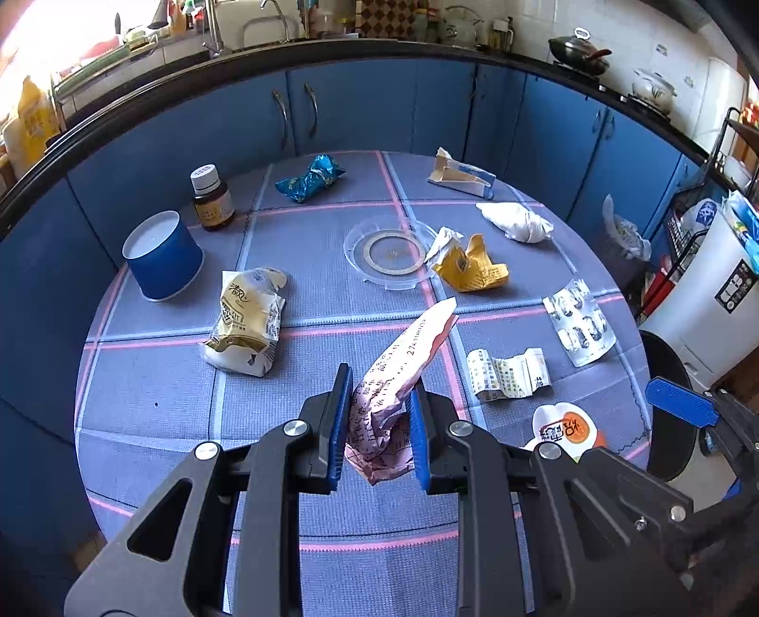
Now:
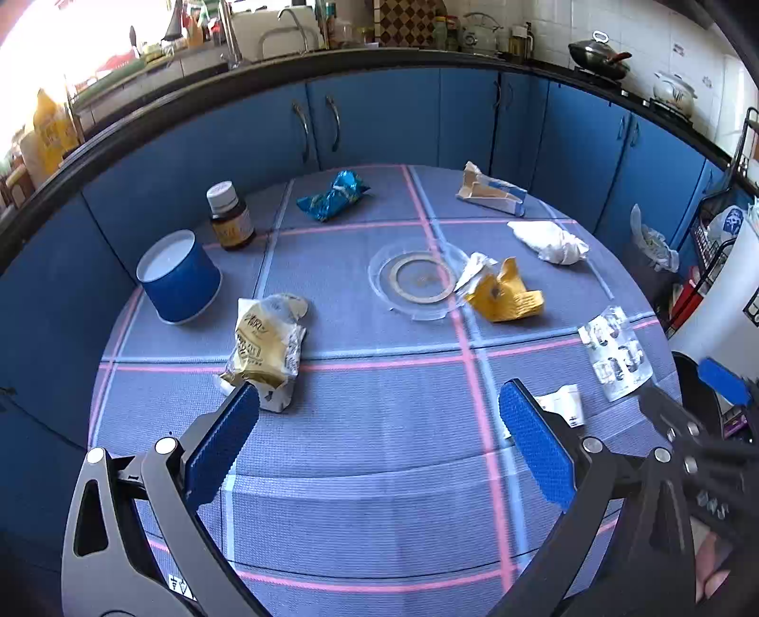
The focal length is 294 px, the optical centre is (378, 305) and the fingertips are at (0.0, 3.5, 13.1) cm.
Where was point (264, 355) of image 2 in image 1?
[247, 322]
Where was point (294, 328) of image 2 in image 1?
[274, 298]
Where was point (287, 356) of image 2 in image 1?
[268, 323]
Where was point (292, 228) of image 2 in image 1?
[271, 209]
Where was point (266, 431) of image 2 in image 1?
[249, 394]
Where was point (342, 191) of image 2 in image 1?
[319, 173]
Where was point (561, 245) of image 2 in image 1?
[526, 224]
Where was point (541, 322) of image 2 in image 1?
[507, 292]
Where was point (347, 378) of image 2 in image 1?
[325, 343]
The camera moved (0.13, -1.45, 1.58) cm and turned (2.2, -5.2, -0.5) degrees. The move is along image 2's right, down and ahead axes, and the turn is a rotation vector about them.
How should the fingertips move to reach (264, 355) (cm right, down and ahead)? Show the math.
Same point in image 1: (247, 322)
Lens distortion: too large to triangulate
Depth by eye ≈ 18.0 cm
Right of the camera ≈ -7.5 cm
Down from the camera ≈ 3.3 cm
From the fingertips = (right, down, depth) - fingertips = (-7.5, 3.3, 18.0) - (0.0, 3.5, 13.1) = (-7.5, -0.2, 4.9) cm
Would the fingertips close on that exact spot? no
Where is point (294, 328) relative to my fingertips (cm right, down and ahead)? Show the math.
Same point in image 1: (274, 298)
Lens distortion: too large to triangulate
Depth by eye ≈ 20.9 cm
Right of the camera ≈ -6.2 cm
Down from the camera ≈ 1.7 cm
From the fingertips = (right, down, depth) - fingertips = (-6.2, 1.7, 20.9) - (0.0, 3.5, 13.1) = (-6.2, -1.8, 7.8) cm
Would the fingertips close on that exact spot? no
